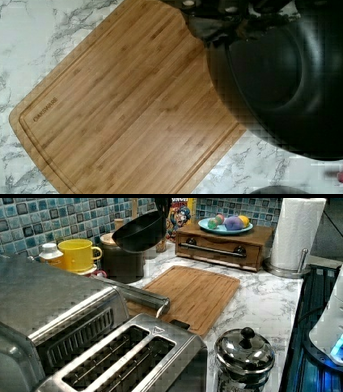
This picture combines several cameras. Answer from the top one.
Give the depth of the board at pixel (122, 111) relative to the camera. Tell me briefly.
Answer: About 0.444 meters.
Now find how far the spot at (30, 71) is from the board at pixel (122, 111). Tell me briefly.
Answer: ~0.184 meters
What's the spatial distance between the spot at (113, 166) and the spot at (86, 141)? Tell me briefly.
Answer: Roughly 0.058 meters in a straight line.
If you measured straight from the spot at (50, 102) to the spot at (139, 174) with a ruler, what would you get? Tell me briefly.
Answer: roughly 0.186 meters
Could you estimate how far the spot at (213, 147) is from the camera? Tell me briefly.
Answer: Its depth is about 0.436 meters.
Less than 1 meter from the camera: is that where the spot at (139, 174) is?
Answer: yes
